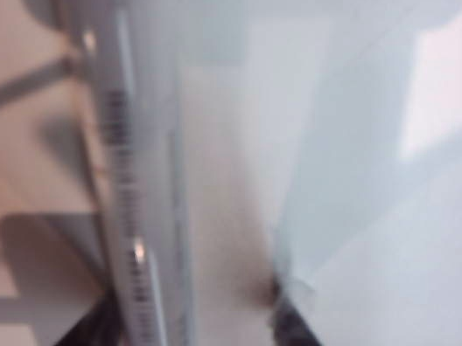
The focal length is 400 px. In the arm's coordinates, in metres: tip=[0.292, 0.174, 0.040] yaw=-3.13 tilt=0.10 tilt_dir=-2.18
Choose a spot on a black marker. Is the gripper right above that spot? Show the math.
Black marker: pixel (122, 146)
Spot straight below the gripper: (199, 289)
Error right in the image ≈ -0.014 m
Error up in the image ≈ 0.041 m
Image right, in the arm's axes = (cos(yaw), sin(yaw)) = (cos(-3.13), sin(-3.13)) = (-1.000, -0.012)
Image up, in the arm's axes = (-sin(yaw), cos(yaw)) = (0.012, -1.000)
Move = error right · image right + error up · image up = -0.014 · (-1.000, -0.012) + 0.041 · (0.012, -1.000) = (0.014, -0.041) m
Goal = tip + move = (0.292, 0.174) + (0.014, -0.041) = (0.306, 0.133) m
Distance to move = √(0.014² + (-0.041)²) = 0.043 m
Lined up (within 0.02 m)? 0.043 ≥ 0.02, so no
